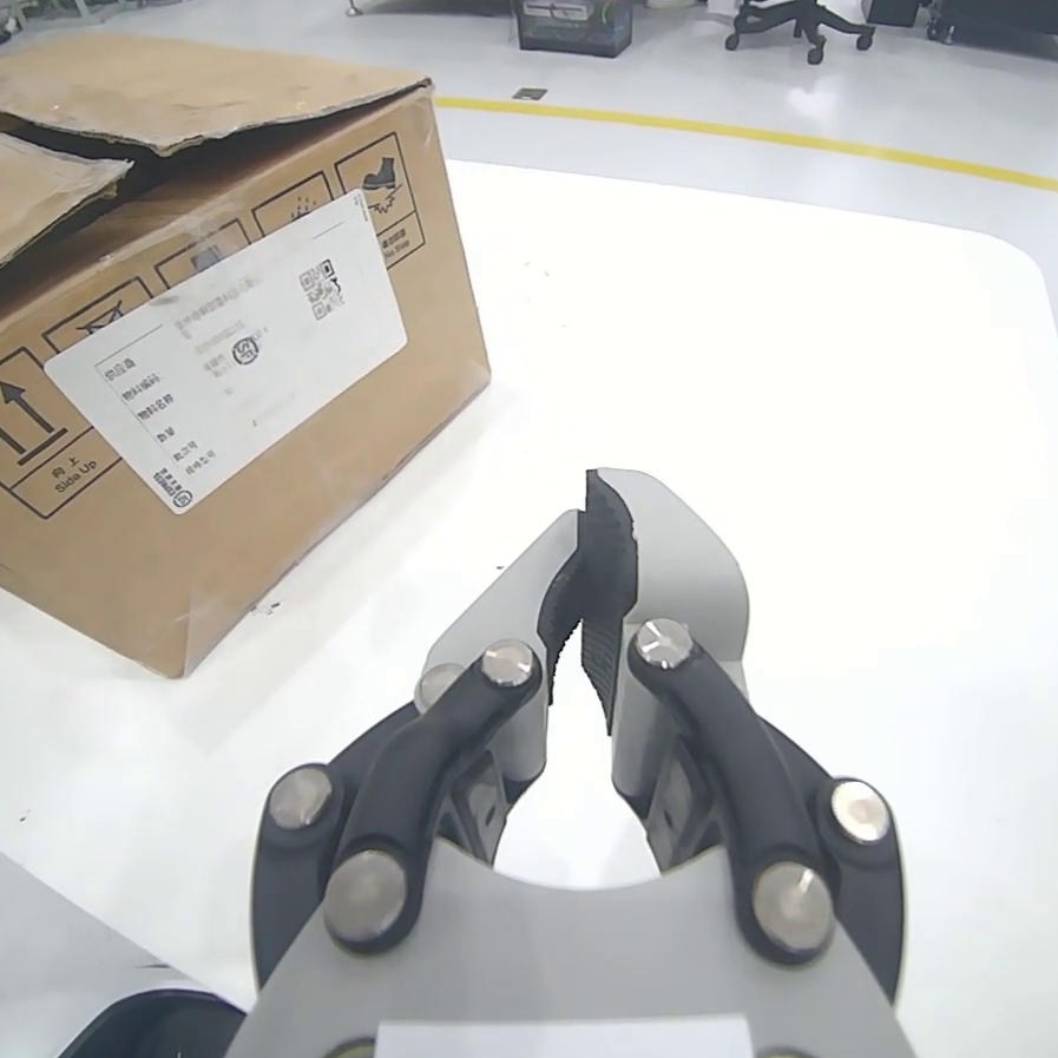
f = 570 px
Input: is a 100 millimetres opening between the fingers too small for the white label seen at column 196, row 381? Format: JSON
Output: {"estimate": false}
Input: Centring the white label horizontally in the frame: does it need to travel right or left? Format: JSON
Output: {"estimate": "right"}
